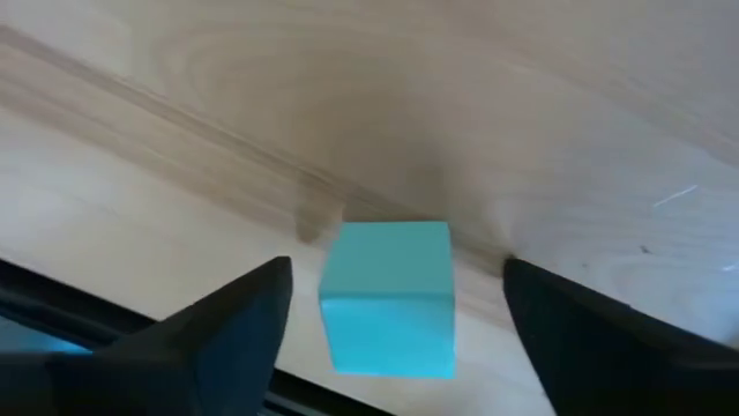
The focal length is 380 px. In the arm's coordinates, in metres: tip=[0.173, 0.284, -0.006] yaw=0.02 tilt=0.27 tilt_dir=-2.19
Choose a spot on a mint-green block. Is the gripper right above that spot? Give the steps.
Mint-green block: pixel (387, 297)
Going straight down, the gripper lands at: (405, 269)
Offset right in the picture ≈ -0.002 m
Offset up in the picture ≈ 0.014 m (measured parallel to the ground, though from here the point appears below the landing spot)
Picture right, in the arm's axes = (cos(yaw), sin(yaw)) = (cos(0.02), sin(0.02)) = (1.000, 0.020)
Picture up, in the arm's axes = (-sin(yaw), cos(yaw)) = (-0.020, 1.000)
Move = offset right · picture right + offset up · picture up = -0.002 · (1.000, 0.020) + 0.014 · (-0.020, 1.000) = (-0.002, 0.014) m
Target = tip + move = (0.173, 0.284) + (-0.002, 0.014) = (0.171, 0.298) m
Distance to move = √((-0.002)² + 0.014²) = 0.014 m
Lined up (within 0.02 m)? 0.014 < 0.02, so yes
